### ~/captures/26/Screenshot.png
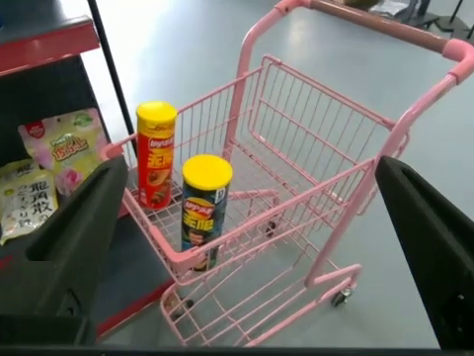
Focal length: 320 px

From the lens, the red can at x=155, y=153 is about 561 millimeters away.
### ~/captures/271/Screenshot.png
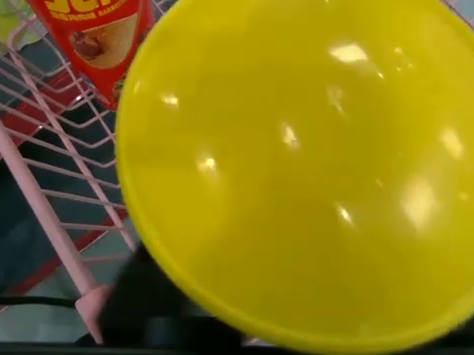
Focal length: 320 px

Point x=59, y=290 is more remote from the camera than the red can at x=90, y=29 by 661 millimeters.
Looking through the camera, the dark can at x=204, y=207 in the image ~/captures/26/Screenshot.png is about 436 millimeters away.
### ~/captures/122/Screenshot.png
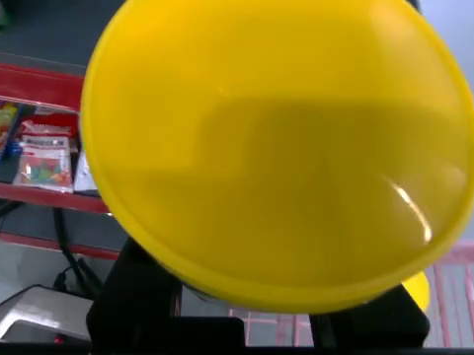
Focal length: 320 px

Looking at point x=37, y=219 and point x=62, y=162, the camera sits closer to point x=62, y=162.
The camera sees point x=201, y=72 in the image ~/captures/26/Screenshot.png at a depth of 2267 millimeters.
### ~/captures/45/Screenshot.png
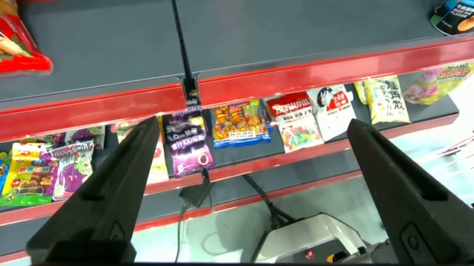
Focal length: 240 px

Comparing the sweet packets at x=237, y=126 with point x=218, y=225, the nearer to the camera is the sweet packets at x=237, y=126.
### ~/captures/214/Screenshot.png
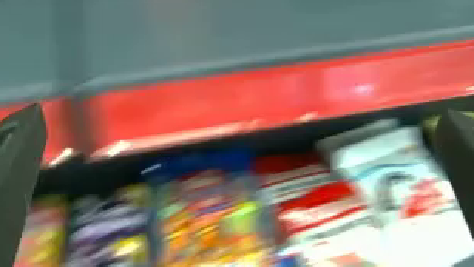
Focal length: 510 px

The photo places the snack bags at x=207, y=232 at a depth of 690 millimeters.
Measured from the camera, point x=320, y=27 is 388 millimeters away.
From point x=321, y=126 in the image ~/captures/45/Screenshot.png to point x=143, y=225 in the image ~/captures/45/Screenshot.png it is 741 millimeters.
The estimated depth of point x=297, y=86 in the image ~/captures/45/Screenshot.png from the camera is 331 millimeters.
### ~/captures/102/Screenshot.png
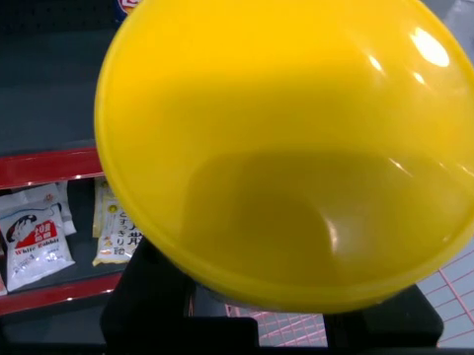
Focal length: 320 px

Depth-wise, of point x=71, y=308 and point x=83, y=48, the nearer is point x=83, y=48.
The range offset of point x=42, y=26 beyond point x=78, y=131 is 141 millimeters.
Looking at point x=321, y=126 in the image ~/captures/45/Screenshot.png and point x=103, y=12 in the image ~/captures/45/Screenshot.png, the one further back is point x=321, y=126 in the image ~/captures/45/Screenshot.png.
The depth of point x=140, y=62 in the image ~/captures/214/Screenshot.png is 350 millimeters.
